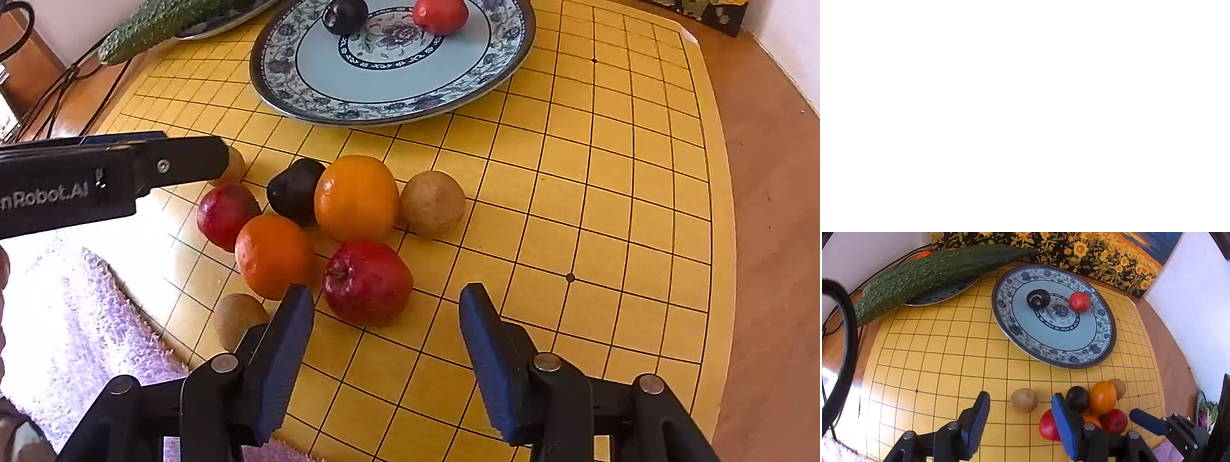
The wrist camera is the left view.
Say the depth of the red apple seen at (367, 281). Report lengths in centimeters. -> 11.7 cm
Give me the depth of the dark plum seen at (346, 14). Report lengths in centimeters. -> 20.4 cm
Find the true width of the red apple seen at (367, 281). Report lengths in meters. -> 0.030 m
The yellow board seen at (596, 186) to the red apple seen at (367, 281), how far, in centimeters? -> 10.9 cm
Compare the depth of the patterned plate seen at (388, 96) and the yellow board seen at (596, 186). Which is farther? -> The patterned plate
